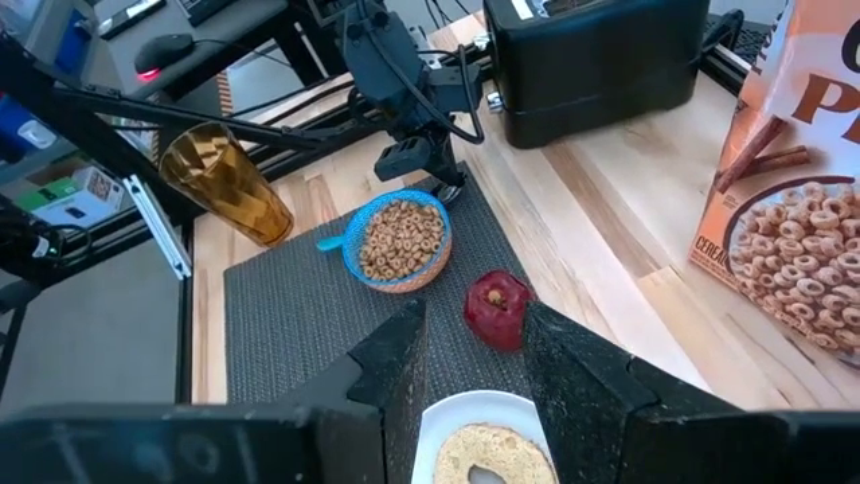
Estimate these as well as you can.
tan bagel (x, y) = <493, 456>
